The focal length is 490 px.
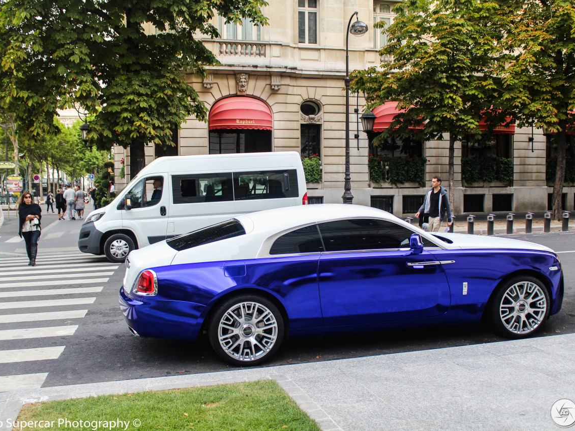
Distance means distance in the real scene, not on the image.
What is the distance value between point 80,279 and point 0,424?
23.2 ft

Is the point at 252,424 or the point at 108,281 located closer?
the point at 252,424

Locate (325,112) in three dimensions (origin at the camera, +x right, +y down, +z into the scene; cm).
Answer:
(179, -484, 2308)

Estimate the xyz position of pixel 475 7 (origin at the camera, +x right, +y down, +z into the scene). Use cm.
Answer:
(719, -796, 1857)

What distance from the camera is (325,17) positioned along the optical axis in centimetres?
2311

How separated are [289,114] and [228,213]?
11311 millimetres

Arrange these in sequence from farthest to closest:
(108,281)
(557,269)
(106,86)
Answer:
(106,86) → (108,281) → (557,269)

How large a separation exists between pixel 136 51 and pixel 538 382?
14.8 m

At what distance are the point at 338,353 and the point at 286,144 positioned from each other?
1821cm

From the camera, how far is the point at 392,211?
23.7 m

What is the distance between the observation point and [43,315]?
7.10 m

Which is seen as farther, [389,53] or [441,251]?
[389,53]

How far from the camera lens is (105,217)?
1219 centimetres

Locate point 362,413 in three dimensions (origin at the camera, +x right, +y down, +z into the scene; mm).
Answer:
(509, 1348, 3325)

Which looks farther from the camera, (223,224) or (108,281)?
(108,281)

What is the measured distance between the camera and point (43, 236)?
19742 millimetres

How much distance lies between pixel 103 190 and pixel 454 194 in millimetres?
19776

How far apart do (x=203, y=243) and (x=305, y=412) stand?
7.29 ft

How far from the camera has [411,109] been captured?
62.4ft

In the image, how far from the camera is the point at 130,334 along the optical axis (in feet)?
19.9

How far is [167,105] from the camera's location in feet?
49.7

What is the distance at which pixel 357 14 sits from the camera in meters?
22.5

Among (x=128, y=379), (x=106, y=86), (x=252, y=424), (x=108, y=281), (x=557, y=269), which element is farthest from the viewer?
(x=106, y=86)
